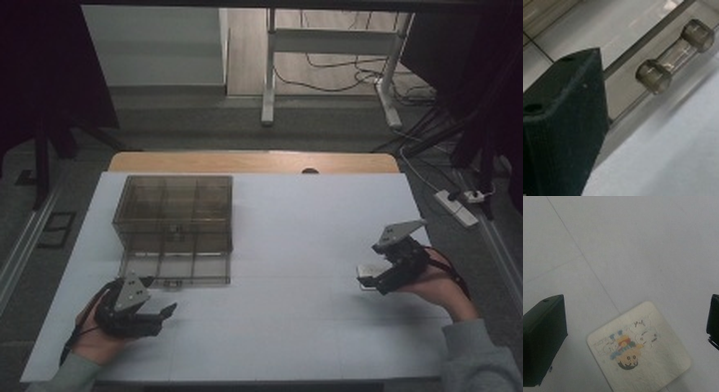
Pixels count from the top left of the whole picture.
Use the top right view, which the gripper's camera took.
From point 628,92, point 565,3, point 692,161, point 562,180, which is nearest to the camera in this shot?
point 562,180

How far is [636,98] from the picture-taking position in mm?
149

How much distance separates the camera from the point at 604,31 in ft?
0.566

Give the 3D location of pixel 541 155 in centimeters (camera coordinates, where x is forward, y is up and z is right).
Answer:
(7.4, -1.1, -1.5)

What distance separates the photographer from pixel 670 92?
145 millimetres

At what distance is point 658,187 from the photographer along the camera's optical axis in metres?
0.127

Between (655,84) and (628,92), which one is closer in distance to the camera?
(655,84)

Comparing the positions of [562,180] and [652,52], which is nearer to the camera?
[562,180]

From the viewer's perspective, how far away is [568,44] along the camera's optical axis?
175mm

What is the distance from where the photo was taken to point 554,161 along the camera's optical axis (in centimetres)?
7.4

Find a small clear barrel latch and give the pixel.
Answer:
(676, 57)

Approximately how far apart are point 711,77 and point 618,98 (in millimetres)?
41

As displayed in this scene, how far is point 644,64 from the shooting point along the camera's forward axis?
0.132 m

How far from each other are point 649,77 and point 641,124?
0.021 metres

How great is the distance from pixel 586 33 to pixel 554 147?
0.110m

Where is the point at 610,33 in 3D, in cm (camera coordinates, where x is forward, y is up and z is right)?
(17.1, 3.1, -0.4)

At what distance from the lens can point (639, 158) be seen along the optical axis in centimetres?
13.5
